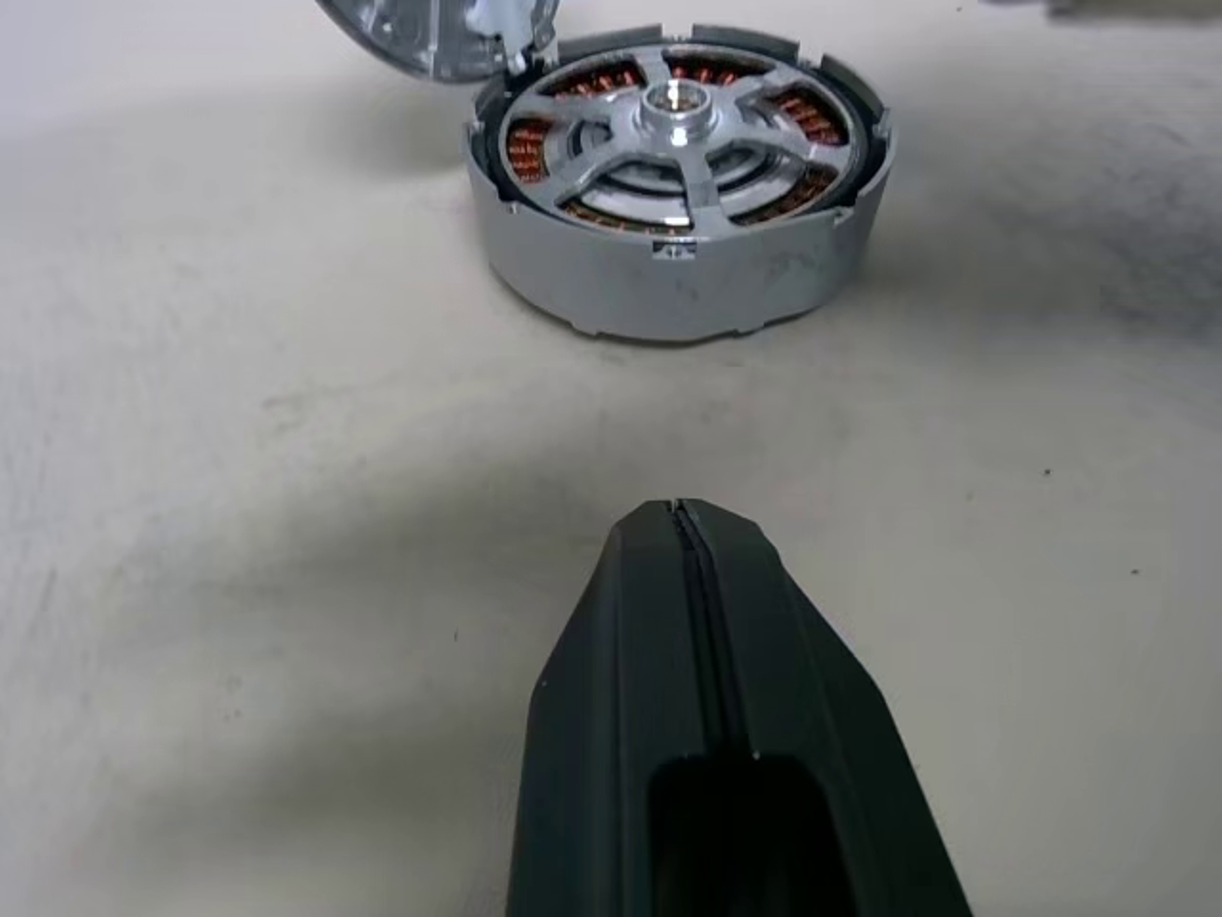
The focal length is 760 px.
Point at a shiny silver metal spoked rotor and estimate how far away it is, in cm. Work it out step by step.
Location: (676, 125)
Edge pixels: (506, 113), (860, 163)
Apparent size = sqrt((860 - 506)**2 + (163 - 113)**2) = 358 px
True size ~ 8.1 cm
Depth = focal length * true size / apparent size = 760 * 8.1 / 358 = 17.2 cm
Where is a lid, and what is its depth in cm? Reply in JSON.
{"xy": [440, 39], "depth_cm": 17.3}
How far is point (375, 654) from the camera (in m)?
0.119
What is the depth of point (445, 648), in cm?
12.0
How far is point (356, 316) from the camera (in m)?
0.171
